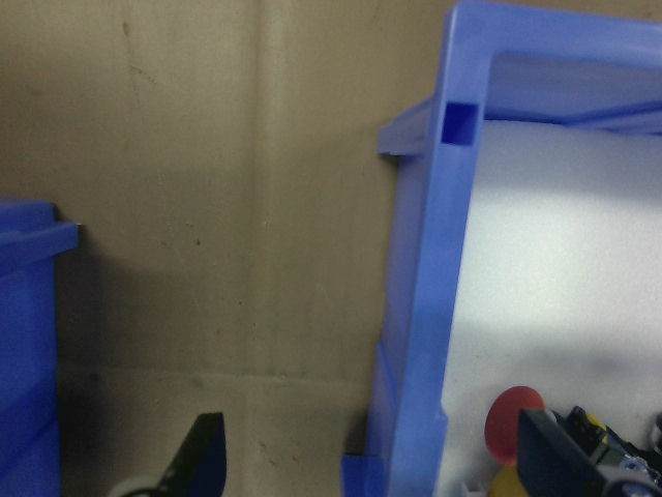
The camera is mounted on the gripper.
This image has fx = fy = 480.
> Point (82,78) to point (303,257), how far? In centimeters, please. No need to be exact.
15 centimetres.
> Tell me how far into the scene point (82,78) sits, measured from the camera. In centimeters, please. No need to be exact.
24 centimetres.
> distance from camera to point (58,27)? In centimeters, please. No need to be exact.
24 centimetres.
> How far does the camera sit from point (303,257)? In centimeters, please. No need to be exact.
26 centimetres.
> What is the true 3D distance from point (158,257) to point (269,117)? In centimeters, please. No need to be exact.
10 centimetres.
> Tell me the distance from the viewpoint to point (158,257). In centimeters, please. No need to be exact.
26 centimetres.
